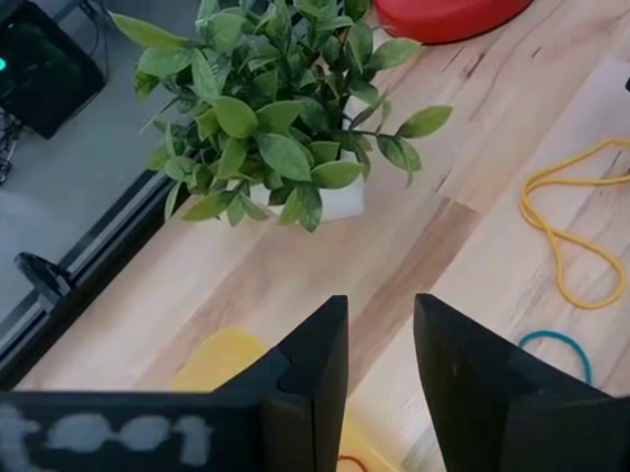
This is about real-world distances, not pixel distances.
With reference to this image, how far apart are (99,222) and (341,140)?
6.455 feet

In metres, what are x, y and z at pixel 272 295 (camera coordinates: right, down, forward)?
(-0.029, 0.041, 0.295)

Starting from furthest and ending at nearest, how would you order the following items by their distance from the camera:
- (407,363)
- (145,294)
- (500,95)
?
(145,294), (500,95), (407,363)

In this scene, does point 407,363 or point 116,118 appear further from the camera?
point 116,118

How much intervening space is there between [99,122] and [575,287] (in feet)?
8.565

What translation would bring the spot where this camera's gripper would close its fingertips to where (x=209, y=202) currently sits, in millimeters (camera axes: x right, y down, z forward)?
(-70, -37, 109)

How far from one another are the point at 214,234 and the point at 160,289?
0.194 ft

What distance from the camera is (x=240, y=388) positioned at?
0.061m

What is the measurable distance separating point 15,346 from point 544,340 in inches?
14.89

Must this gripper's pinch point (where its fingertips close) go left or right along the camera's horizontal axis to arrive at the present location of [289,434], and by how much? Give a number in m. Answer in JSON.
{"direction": "left", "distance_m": 0.020}

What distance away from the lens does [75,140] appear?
239.2cm

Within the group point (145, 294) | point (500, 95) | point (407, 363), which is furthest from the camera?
point (145, 294)

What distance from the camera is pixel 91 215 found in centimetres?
199.7

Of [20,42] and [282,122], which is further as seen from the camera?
[20,42]

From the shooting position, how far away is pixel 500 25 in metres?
0.335

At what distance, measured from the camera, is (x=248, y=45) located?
189mm

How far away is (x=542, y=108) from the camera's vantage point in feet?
0.926

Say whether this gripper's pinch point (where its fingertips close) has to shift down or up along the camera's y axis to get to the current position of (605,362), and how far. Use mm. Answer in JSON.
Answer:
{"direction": "down", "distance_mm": 42}

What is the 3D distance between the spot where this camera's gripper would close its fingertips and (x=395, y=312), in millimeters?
151

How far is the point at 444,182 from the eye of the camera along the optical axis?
285 mm

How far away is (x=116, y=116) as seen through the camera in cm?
235.6

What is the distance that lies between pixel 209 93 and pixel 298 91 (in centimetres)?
5.8

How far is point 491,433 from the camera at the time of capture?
0.063m

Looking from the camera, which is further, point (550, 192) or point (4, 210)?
point (4, 210)

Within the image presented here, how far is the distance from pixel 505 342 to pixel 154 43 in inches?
6.83

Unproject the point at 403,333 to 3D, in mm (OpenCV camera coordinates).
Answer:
(52, 57, 245)

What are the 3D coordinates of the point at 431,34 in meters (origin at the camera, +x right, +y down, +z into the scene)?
(0.097, -0.167, 0.347)
